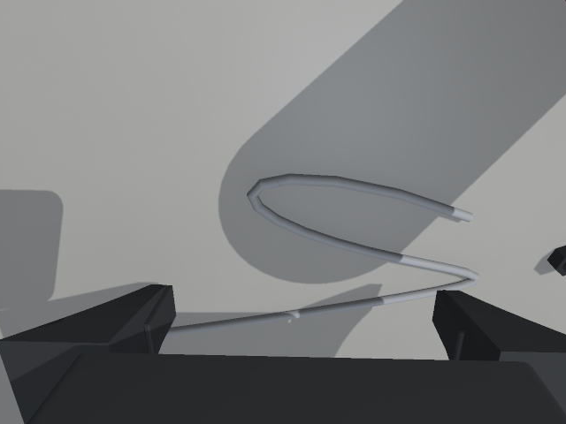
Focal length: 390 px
Q1. From where this photo was taken, how far away is the nut near [565, 255]?
A) 1.5 inches B) 3.2 inches C) 0.7 inches D) 6.8 inches
A1. D) 6.8 inches

Q2. How far is the surface at [397, 138] from where the picture was taken?
A) 5.4 inches B) 1.6 inches C) 2.9 inches D) 9.8 inches
A2. A) 5.4 inches

Q3. What depth does the camera see the surface at [378, 229] at?
A) 13.0 inches B) 6.3 inches
A3. B) 6.3 inches

Q4. Say which is nearer to the lens: the surface at [313, 301] or the surface at [342, 198].
A) the surface at [342, 198] B) the surface at [313, 301]
A4. A) the surface at [342, 198]

